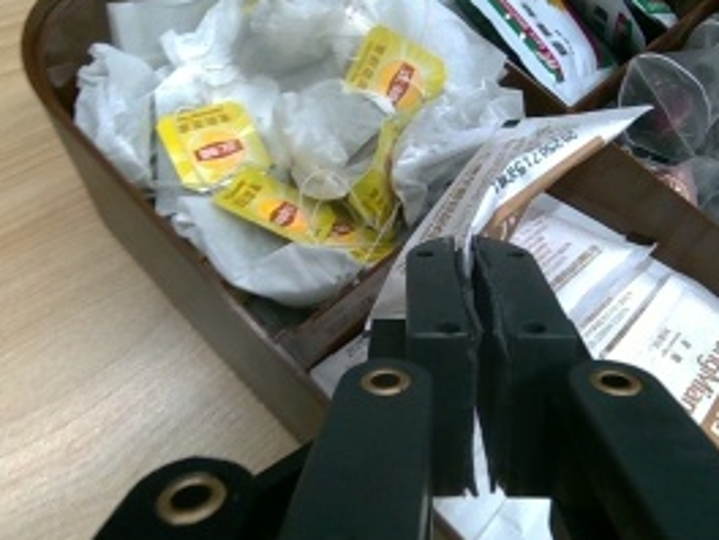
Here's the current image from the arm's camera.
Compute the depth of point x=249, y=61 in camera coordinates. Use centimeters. Approximately 19.8 cm.
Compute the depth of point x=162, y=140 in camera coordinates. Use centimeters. Approximately 18.5 cm.
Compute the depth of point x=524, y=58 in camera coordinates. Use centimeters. Approximately 19.5 cm.
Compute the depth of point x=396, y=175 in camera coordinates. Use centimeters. Approximately 17.1 cm.
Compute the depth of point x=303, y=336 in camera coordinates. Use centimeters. Approximately 14.6 cm.
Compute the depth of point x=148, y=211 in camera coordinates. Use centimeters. Approximately 14.2 cm.
